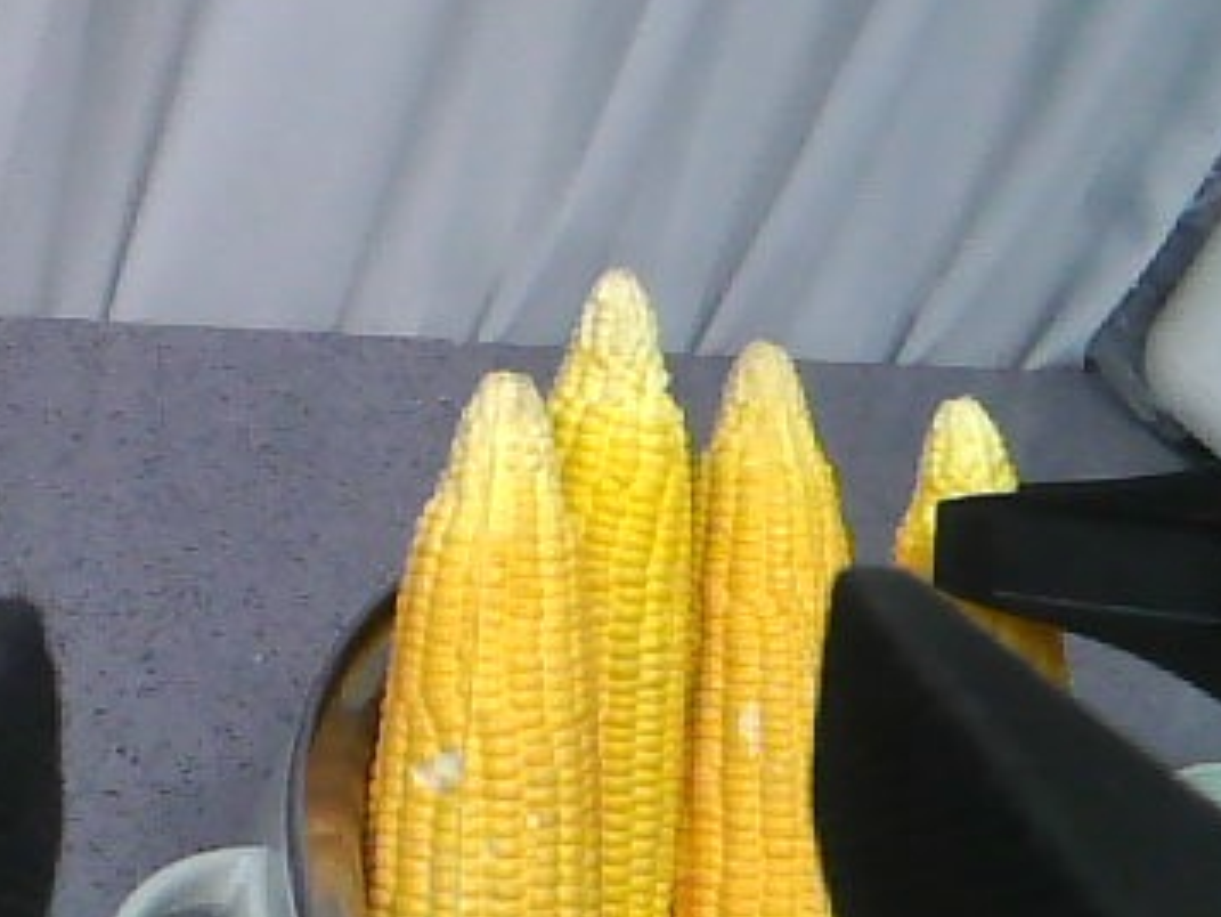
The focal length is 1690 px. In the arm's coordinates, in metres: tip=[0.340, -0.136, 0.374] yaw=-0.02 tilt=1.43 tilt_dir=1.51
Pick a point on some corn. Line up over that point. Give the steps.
Corn: pixel (483, 870)
Spot straight below the gripper: below the picture
Gap right in the picture: about 0.067 m
Gap up in the picture: about 0.143 m
Picture right, in the arm's axes = (cos(yaw), sin(yaw)) = (cos(-0.02), sin(-0.02)) = (1.000, -0.020)
Picture up, in the arm's axes = (-sin(yaw), cos(yaw)) = (0.020, 1.000)
Move = gap right * picture right + gap up * picture up = 0.067 * (1.000, -0.020) + 0.143 * (0.020, 1.000) = (0.070, 0.142) m
Goal = tip + move = (0.340, -0.136) + (0.070, 0.142) = (0.410, 0.006) m
Length of the move = sqrt(0.070^2 + 0.142^2) = 0.158 m
Already lined up (within 0.02 m)? 0.158 >= 0.02, so no
